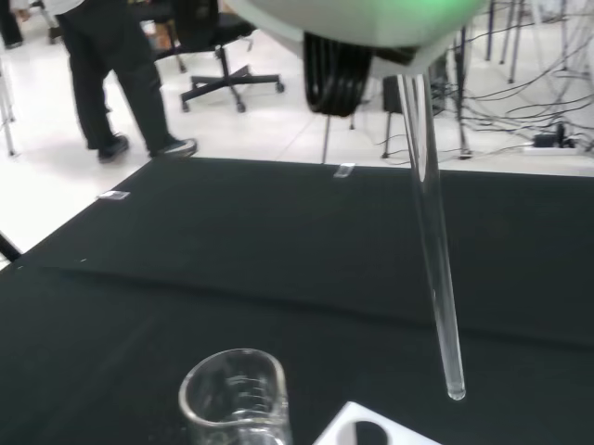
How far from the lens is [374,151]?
8.870 feet

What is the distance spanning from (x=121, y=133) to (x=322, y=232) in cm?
268.7

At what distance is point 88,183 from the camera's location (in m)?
2.645

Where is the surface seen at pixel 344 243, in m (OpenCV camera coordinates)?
(0.055, 0.024, 0.688)

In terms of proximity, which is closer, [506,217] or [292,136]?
[506,217]

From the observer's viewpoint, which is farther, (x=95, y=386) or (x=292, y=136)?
(x=292, y=136)

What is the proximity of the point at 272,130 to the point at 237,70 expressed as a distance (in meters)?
1.140

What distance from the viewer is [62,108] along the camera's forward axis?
3.675m

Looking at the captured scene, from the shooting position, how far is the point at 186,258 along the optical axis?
0.697 m

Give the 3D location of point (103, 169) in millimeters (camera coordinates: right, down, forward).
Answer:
(-955, -265, 2776)

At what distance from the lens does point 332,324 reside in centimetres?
56.5

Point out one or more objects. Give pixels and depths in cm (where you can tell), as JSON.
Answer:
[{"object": "rod", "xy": [432, 250]}, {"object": "rack", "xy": [368, 430], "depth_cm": 35.8}]

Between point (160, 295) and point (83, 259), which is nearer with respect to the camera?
point (160, 295)

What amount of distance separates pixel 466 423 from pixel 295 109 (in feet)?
9.936

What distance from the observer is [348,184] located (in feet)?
2.699

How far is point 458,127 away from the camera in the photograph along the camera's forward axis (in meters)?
3.074

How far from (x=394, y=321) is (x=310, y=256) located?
15.0cm

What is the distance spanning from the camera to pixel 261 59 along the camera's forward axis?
437.4 cm
